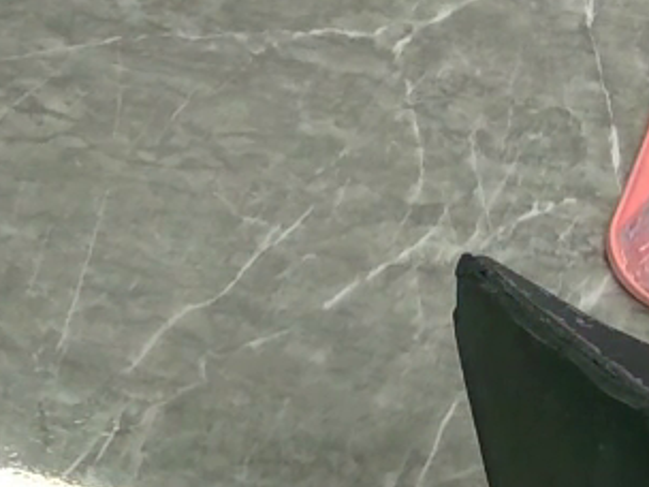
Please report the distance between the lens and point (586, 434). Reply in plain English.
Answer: Roughly 9.7 centimetres.
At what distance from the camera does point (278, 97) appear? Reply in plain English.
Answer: That's 48.0 centimetres.
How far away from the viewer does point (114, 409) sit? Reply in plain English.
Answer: Roughly 38.4 centimetres.
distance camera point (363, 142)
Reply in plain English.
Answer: It's roughly 48.0 centimetres from the lens.
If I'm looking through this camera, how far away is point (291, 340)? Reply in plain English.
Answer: Approximately 41.9 centimetres.
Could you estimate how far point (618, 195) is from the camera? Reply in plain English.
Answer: Looks like 50.5 centimetres.
